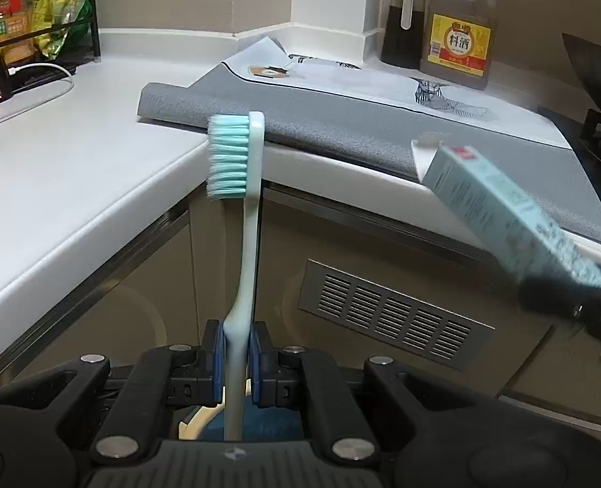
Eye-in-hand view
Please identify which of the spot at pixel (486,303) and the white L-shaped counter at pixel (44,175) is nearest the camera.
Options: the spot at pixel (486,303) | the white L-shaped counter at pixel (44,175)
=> the white L-shaped counter at pixel (44,175)
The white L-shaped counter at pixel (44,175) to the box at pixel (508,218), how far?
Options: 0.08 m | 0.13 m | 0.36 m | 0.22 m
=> 0.36 m
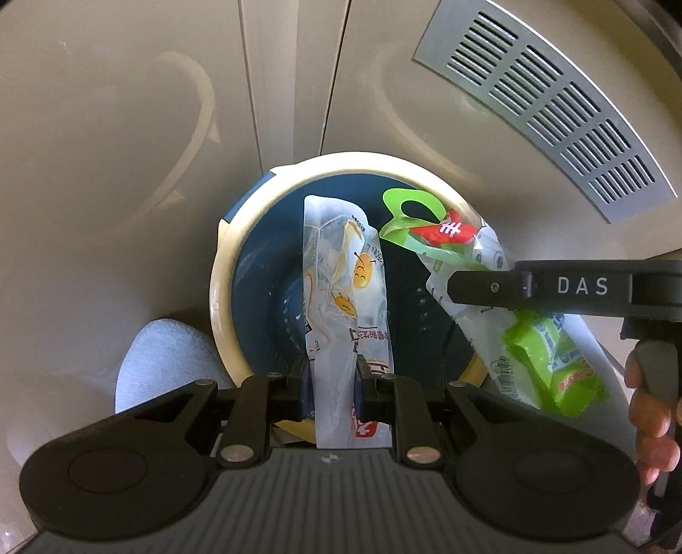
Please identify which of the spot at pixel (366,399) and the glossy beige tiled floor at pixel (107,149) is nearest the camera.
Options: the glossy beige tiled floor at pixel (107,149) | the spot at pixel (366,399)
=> the spot at pixel (366,399)
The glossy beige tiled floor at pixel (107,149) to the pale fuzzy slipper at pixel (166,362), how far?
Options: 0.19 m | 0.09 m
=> 0.19 m
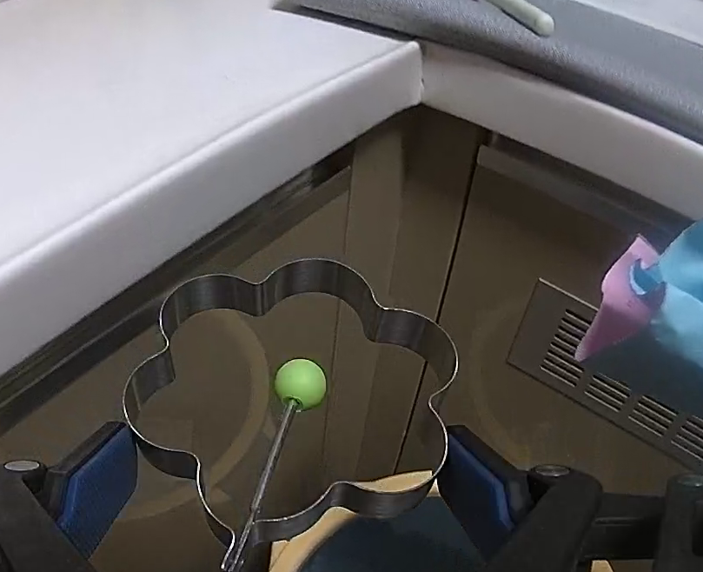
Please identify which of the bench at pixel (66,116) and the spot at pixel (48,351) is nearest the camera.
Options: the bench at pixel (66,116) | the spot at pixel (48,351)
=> the spot at pixel (48,351)
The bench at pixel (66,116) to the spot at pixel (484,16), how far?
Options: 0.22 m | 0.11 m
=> 0.22 m
